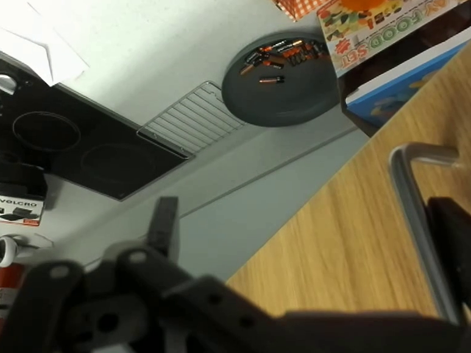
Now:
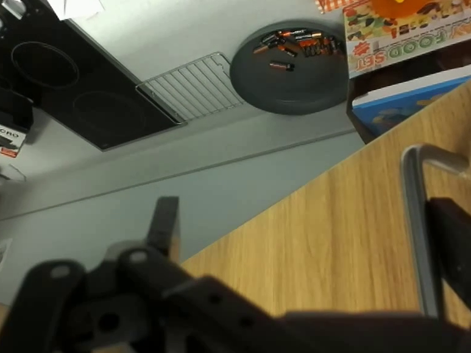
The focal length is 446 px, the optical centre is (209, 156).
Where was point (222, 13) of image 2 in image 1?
[201, 43]
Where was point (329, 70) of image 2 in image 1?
[318, 74]
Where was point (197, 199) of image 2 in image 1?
[220, 229]
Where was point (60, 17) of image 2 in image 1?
[50, 83]
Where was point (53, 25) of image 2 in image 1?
[45, 93]
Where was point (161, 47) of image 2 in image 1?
[151, 89]
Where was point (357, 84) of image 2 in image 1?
[348, 80]
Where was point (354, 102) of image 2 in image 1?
[347, 100]
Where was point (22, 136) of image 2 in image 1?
[40, 204]
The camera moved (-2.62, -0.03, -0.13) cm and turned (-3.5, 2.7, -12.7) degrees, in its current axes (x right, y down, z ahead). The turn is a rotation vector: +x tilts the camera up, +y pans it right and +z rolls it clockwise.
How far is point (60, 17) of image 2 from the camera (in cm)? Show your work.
In image 1: (50, 83)
Lens distortion: small
Without the rotation = (50, 83) rotated by (3.5, -2.7, 12.7) degrees = (47, 17)
Parallax in x = 47 - 60 = -13 px
Pixels from centre = 47 - 209 = -162 px
Depth = (focal length · move right - pixels from centre · move ahead) / parallax = (446 · (-2.62) - (-162) · (-0.13)) / (-13) = (-1168.52 - 21.06) / (-13) = -1189.58 / (-13) = 91.5 cm
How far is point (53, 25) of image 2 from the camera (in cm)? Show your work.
In image 1: (45, 93)
Lens distortion: small
Without the rotation = (45, 93) rotated by (3.5, -2.7, 12.7) degrees = (40, 26)
Parallax in x = 40 - 53 = -13 px
Pixels from centre = 40 - 209 = -169 px
Depth = (focal length · move right - pixels from centre · move ahead) / parallax = (446 · (-2.62) - (-169) · (-0.13)) / (-13) = (-1168.52 - 21.97) / (-13) = -1190.49 / (-13) = 91.6 cm
